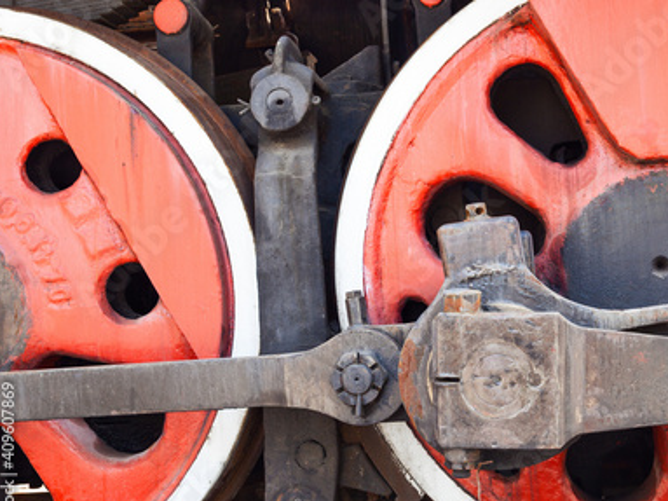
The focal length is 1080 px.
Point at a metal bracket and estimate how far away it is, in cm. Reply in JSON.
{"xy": [293, 295], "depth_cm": 246.2}
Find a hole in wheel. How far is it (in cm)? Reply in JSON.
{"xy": [477, 194], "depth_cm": 269.0}
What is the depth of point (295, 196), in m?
2.473
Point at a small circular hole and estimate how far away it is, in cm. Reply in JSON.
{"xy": [53, 166], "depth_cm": 276.6}
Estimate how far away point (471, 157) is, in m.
2.405
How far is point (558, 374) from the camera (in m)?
1.969
